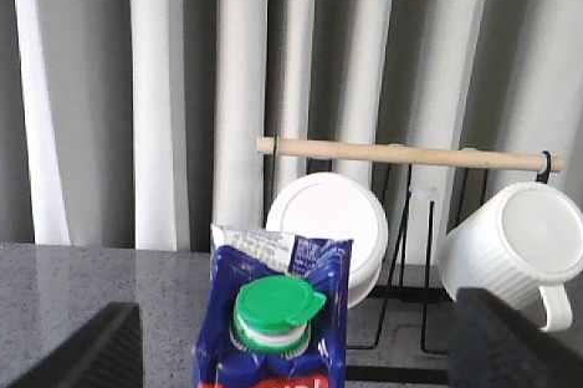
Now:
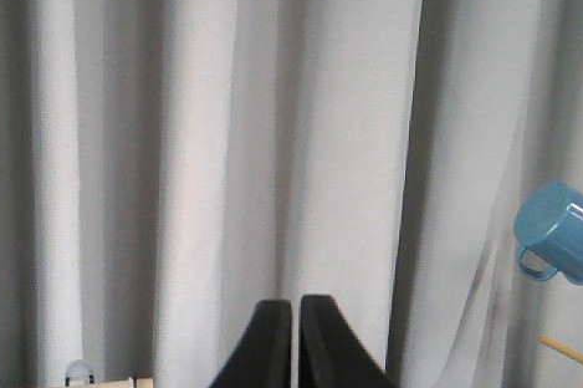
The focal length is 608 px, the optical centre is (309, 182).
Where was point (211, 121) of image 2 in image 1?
out of view
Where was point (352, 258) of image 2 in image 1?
out of view
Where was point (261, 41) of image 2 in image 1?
out of view
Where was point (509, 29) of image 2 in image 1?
out of view
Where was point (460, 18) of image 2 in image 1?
out of view
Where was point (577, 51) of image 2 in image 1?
out of view
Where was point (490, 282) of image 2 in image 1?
out of view
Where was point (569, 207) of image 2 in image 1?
out of view
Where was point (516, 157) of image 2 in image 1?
out of view
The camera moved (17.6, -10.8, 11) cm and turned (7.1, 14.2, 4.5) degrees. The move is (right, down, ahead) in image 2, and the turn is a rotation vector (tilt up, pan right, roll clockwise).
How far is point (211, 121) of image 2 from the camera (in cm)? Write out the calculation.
In image 1: out of view, so can't triangulate
Estimated depth ≈ 52.4 cm
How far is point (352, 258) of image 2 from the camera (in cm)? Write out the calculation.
In image 1: out of view, so can't triangulate
Estimated depth ≈ 61.4 cm
